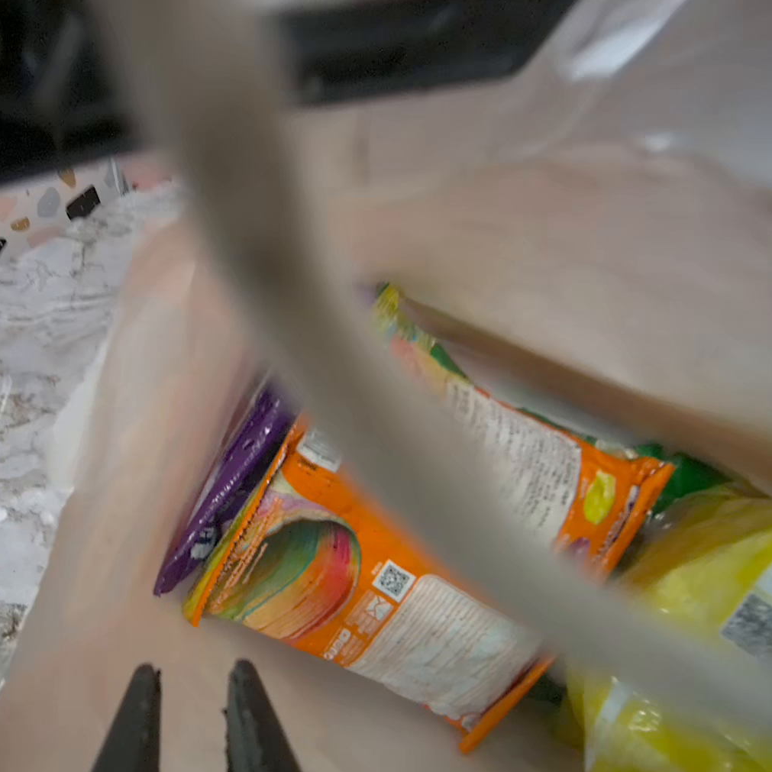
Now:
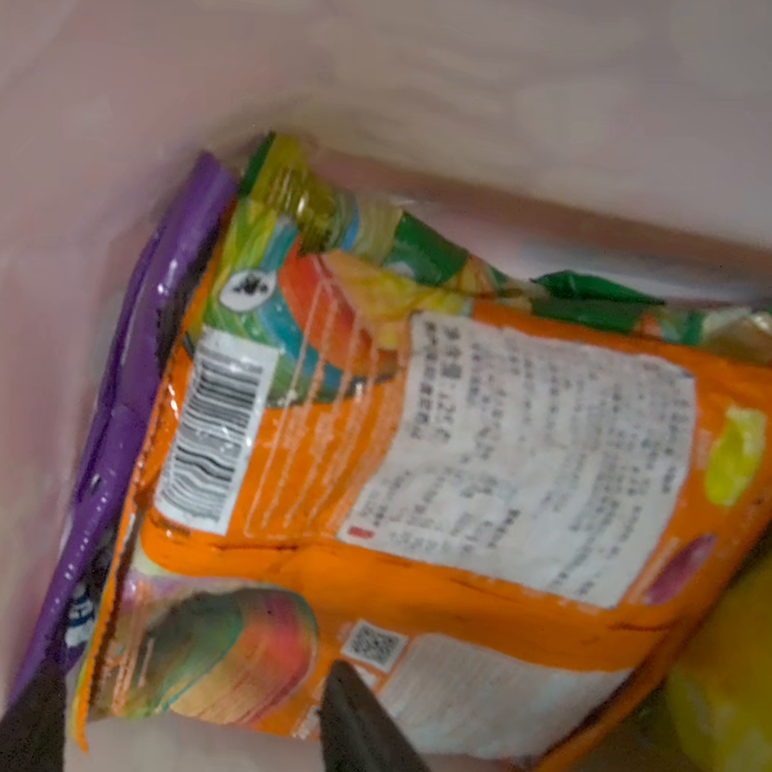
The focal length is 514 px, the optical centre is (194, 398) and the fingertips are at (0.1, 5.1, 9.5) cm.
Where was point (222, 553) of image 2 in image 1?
[330, 486]
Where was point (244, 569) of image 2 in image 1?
[334, 504]
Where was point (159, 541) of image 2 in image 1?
[297, 470]
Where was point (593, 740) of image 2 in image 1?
[518, 692]
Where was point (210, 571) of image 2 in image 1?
[318, 499]
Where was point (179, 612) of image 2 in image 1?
[284, 531]
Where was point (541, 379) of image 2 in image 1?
[505, 426]
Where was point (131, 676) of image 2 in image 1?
[241, 573]
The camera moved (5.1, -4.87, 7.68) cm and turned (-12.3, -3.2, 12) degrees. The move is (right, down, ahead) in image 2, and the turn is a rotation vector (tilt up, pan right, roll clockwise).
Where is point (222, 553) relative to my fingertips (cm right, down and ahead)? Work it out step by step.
In image 1: (330, 486)
Lens distortion: small
With the camera's turn undone = (330, 486) rotated by (12.3, 3.2, -12) degrees = (364, 343)
Shift in y = 343 - 553 = -210 px
Pixels from centre = 343 - 398 = -55 px
Depth = (focal length · move down - pixels from centre · move ahead) / shift = (514 · (-4.87) - (-55) · 7.68) / (-210) = (-2503.18 - (-422.4)) / (-210) = -2080.78 / (-210) = 9.9 cm
Right of the camera ≈ 0.5 cm
Down from the camera ≈ 2.8 cm
Offset = (right, down, depth) - fingertips = (0.5, 2.8, 9.9) - (0.1, 5.1, 9.5) = (0.4, -2.3, 0.4) cm
Between the fingers? no
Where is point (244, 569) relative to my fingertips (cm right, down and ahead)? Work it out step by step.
In image 1: (334, 504)
Lens distortion: small
With the camera's turn undone = (334, 504) rotated by (12.3, 3.2, -12) degrees = (371, 359)
Shift in y = 359 - 569 = -210 px
Pixels from centre = 359 - 398 = -39 px
Depth = (focal length · move down - pixels from centre · move ahead) / shift = (514 · (-4.87) - (-39) · 7.68) / (-210) = (-2503.18 - (-299.52)) / (-210) = -2203.66 / (-210) = 10.5 cm
Right of the camera ≈ 1.0 cm
Down from the camera ≈ 3.3 cm
Offset = (right, down, depth) - fingertips = (1.0, 3.3, 10.5) - (0.1, 5.1, 9.5) = (0.9, -1.8, 1.0) cm
Between the fingers? no
